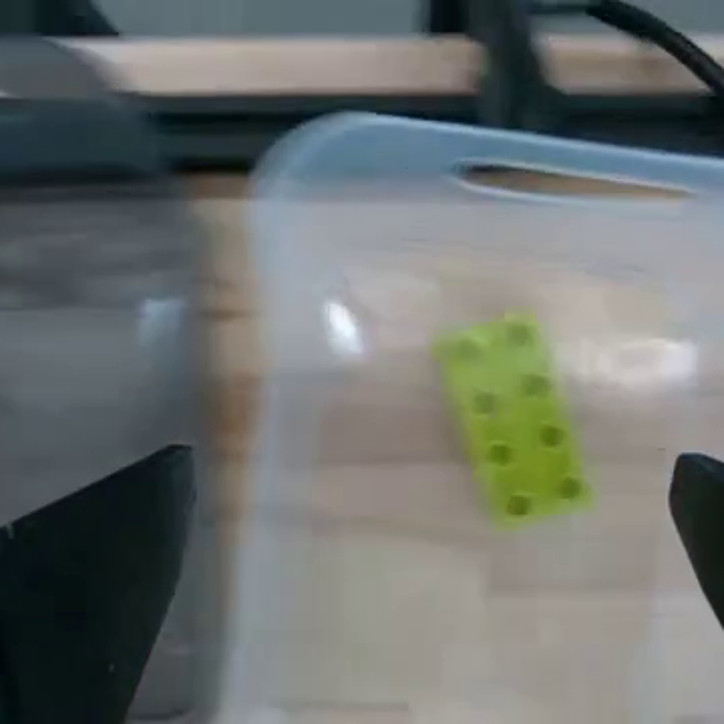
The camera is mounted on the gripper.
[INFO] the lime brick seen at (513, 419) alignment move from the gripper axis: Right by 1.2 inches; down by 1.2 inches.
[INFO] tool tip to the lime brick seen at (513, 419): 3.9 inches.
